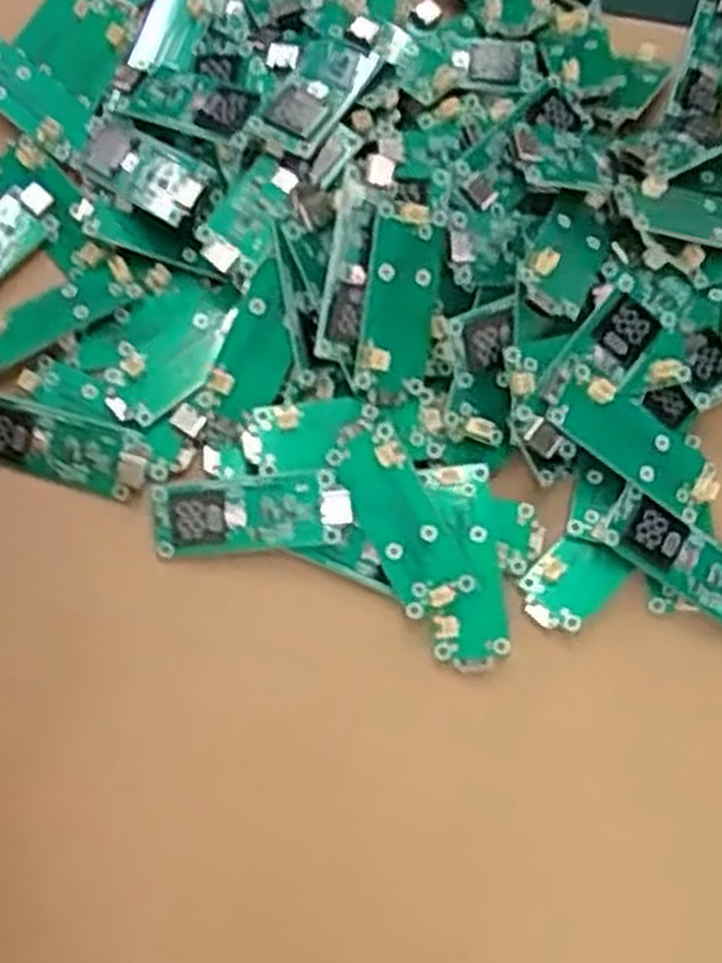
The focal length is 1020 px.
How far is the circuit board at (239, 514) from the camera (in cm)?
26.3
